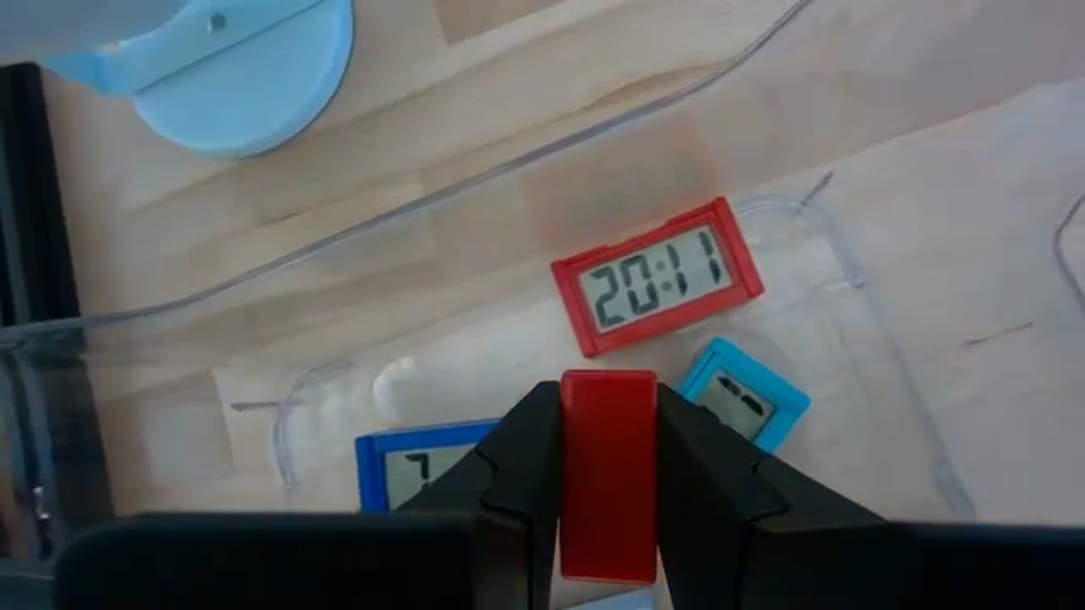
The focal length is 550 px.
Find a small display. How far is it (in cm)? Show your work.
Pixel: (733, 383)
Endpoints: (697, 363), (793, 427)
Apparent size = √((793 − 697)² + (427 − 363)²) = 115 px
Actual size ≈ 3.5 cm
Depth = focal length × actual size ÷ apparent size = 550 × 3.5 ÷ 115 = 16.7 cm
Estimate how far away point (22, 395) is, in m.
0.221
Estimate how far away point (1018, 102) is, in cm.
18.5
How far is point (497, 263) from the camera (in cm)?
20.9
